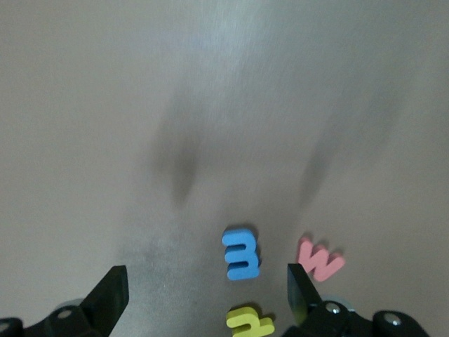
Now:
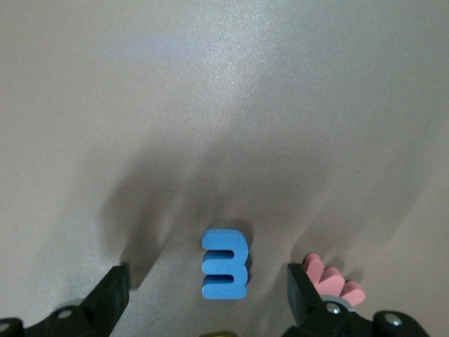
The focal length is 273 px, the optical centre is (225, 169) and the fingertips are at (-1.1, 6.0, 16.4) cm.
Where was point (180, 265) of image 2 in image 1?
[210, 259]
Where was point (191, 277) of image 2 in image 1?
[219, 266]
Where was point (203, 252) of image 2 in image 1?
[224, 247]
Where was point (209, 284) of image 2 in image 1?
[232, 269]
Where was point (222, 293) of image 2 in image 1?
[242, 274]
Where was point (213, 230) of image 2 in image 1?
[229, 231]
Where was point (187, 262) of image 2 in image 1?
[214, 256]
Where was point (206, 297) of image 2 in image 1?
[231, 279]
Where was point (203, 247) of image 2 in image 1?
[223, 244]
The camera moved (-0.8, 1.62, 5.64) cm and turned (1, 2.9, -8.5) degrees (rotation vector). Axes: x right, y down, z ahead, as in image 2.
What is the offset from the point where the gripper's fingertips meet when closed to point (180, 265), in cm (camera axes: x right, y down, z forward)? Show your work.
In image 1: (210, 259)
Lens distortion: small
With the camera's turn undone = (210, 259) rotated by (-1, -2.9, 8.5) degrees = (182, 261)
Shift in y = 261 − 265 = -4 px, too small to triangulate
Estimated depth ≈ 14.9 cm
Right of the camera = (x − centre x) × depth / focal length = (180 − 225) × 14.9 / 273 = -2.5 cm
Down from the camera = (y − centre y) × depth / focal length = (265 − 169) × 14.9 / 273 = 5.2 cm
Offset = (right, down, depth) − fingertips = (-2.5, 5.2, 14.9) − (-1.1, 6.0, 16.4) = (-1.4, -0.8, -1.5) cm
Would closing now pinch that exact spot? yes
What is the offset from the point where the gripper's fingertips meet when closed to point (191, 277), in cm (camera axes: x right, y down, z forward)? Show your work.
In image 1: (219, 266)
Lens distortion: small
With the camera's turn undone = (219, 266) rotated by (-1, -2.9, 8.5) degrees = (190, 269)
Shift in y = 269 − 277 = -8 px, too small to triangulate
Estimated depth ≈ 15.0 cm
Right of the camera = (x − centre x) × depth / focal length = (191 − 225) × 15.0 / 273 = -1.9 cm
Down from the camera = (y − centre y) × depth / focal length = (277 − 169) × 15.0 / 273 = 5.9 cm
Offset = (right, down, depth) − fingertips = (-1.9, 5.9, 15.0) − (-1.1, 6.0, 16.4) = (-0.8, -0.1, -1.4) cm
Would closing now pinch that exact spot? yes
